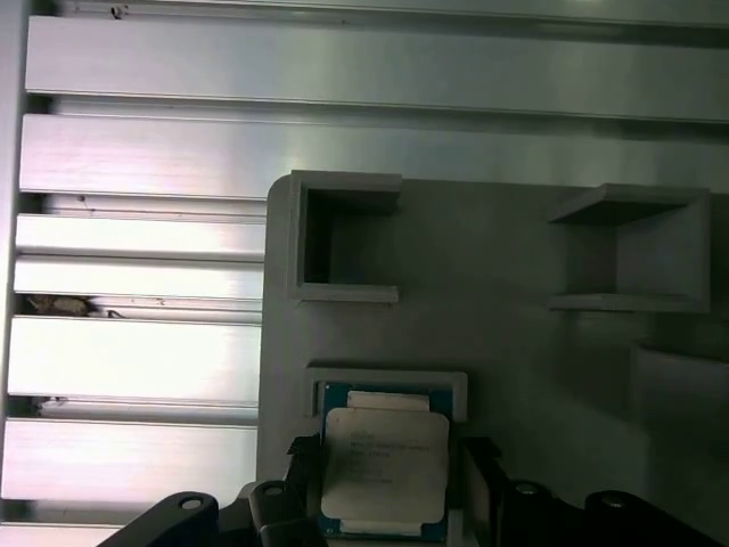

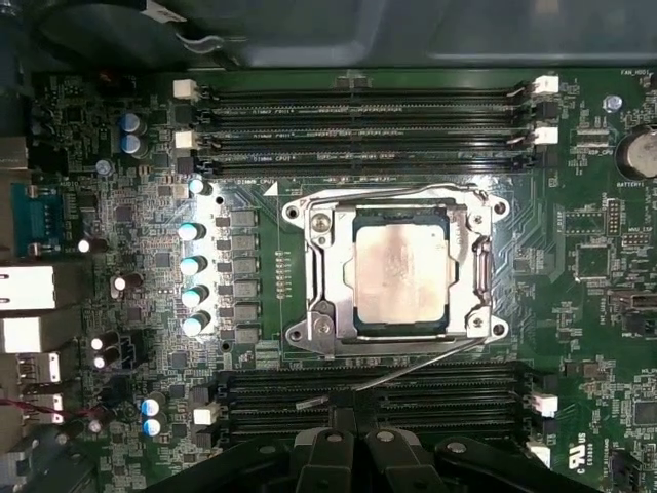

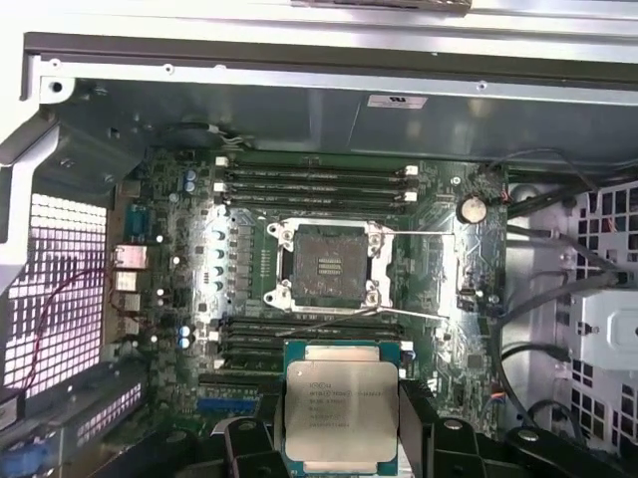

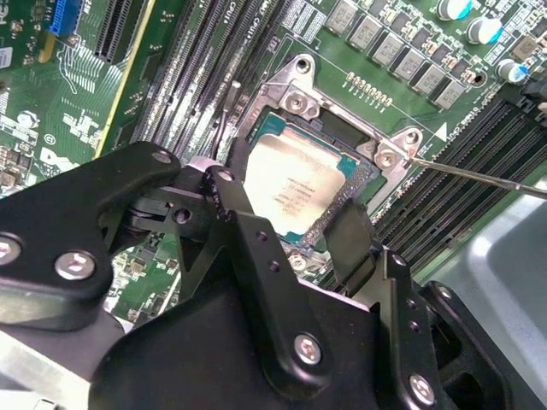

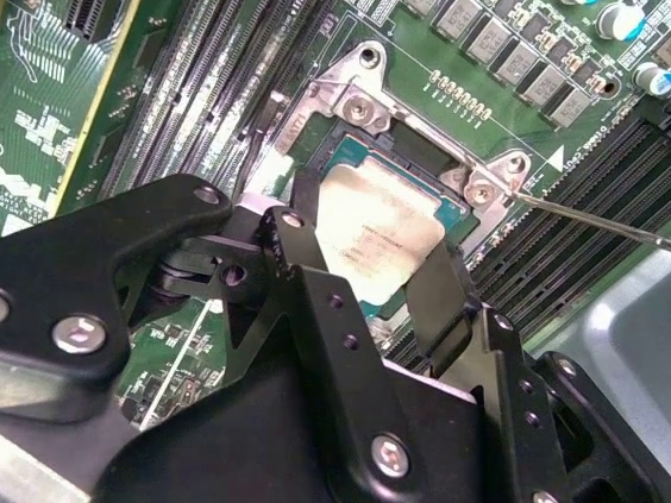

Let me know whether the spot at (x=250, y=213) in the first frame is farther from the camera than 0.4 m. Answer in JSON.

{"value": false}

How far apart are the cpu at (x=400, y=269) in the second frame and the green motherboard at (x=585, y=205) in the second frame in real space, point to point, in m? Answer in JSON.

{"value_m": 0.094}

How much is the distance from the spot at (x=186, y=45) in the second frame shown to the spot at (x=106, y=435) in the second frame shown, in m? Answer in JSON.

{"value_m": 0.178}

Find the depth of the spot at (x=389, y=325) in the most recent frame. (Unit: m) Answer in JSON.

{"value_m": 0.183}

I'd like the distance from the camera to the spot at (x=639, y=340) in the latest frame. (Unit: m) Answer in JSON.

{"value_m": 0.158}

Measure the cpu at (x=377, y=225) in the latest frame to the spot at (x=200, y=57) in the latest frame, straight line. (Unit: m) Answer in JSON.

{"value_m": 0.072}

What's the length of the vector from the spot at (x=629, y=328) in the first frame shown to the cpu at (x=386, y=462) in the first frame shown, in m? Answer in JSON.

{"value_m": 0.105}

